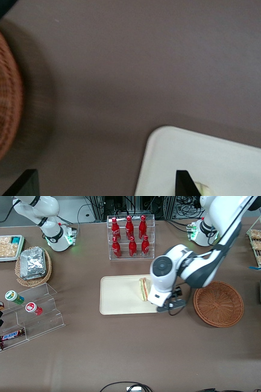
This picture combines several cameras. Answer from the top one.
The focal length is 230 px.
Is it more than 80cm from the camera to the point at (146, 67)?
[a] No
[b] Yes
a
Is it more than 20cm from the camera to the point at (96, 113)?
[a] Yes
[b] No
a
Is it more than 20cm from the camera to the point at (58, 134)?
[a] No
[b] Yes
b
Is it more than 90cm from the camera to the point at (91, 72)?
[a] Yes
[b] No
b
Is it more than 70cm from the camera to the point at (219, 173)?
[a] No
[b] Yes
a
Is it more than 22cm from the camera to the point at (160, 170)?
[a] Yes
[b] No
a
